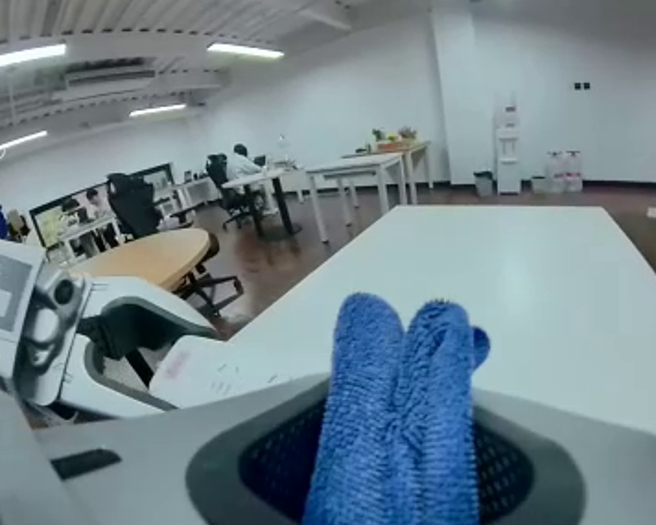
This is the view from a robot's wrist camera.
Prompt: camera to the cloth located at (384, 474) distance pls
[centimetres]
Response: The cloth located at (384, 474) sits about 5.9 centimetres away.

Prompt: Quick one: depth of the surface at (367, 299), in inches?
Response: The depth is 3.8 inches.

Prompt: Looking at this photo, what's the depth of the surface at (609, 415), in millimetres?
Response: Close to 150 millimetres.

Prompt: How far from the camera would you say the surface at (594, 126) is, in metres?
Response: Looks like 2.206 metres.

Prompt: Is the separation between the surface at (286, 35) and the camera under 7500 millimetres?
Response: Yes

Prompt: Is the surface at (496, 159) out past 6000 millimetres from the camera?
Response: No

